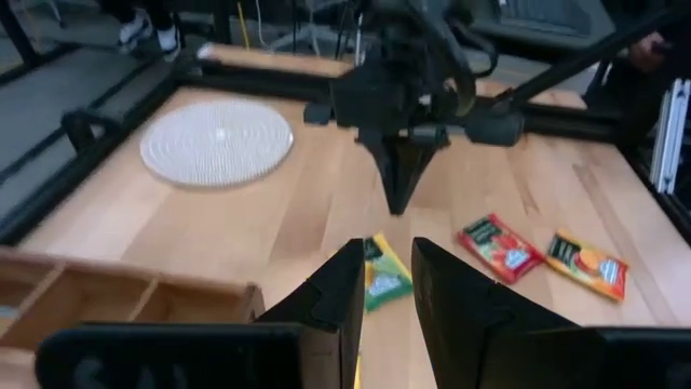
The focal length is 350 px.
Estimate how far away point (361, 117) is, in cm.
24.9
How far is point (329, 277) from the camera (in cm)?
7.9
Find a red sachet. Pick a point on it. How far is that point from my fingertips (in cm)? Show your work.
Where the fingertips would meet: at (381, 258), depth ≈ 11.0 cm
Red sachet: at (488, 238), depth ≈ 38.6 cm
Forward = object depth - fingertip depth = 38.6 - 11.0 = 27.6 cm
Right of the fingertips ≈ 14.4 cm
Down from the fingertips ≈ 2.6 cm
Total distance = sqrt(forward^2 + right^2 + down^2) = sqrt(27.6^2 + 14.4^2 + 2.6^2) = 31.2 cm
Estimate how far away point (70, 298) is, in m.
0.28
